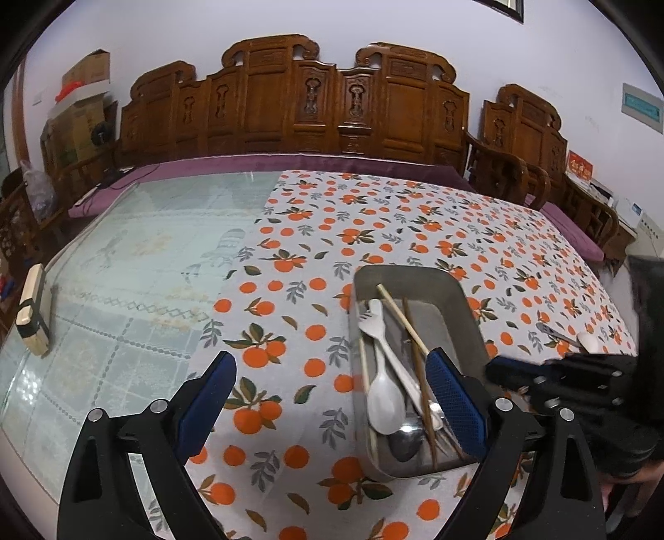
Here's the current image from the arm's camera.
> Which is farther out, the surface at <364, 128> or the surface at <450, 327>? Reply in plain English.
Of the pair the surface at <364, 128> and the surface at <450, 327>, the one farther out is the surface at <364, 128>.
> If you stretched a string from the surface at <304, 308> straight to the surface at <366, 177>, how long would it be? No need to be exact. Reply in plain English.
Going straight from the surface at <304, 308> to the surface at <366, 177> covers 45 cm.
> The surface at <304, 308> or the surface at <288, 200>: which one is nearer the camera? Reply in plain English.
Of the surface at <304, 308> and the surface at <288, 200>, the camera is closer to the surface at <304, 308>.
> Depth reading at the surface at <366, 177>? No need to be exact. Reply in plain English.
Judging by eye, the surface at <366, 177> is 61 cm from the camera.
> From the camera, how far is the surface at <273, 270>? No need to be exact. Reply in plain English.
In this image, the depth of the surface at <273, 270> is roughly 34 cm.
> So how far is the surface at <450, 327> from the surface at <273, 270>? No need to be exact. Reply in plain English.
The vector from the surface at <450, 327> to the surface at <273, 270> has a length of 24 cm.
> How far does the surface at <448, 339> lie from the point of view of this shot? No need to be exact. Reply in plain English.
In camera coordinates, the surface at <448, 339> has a depth of 27 cm.
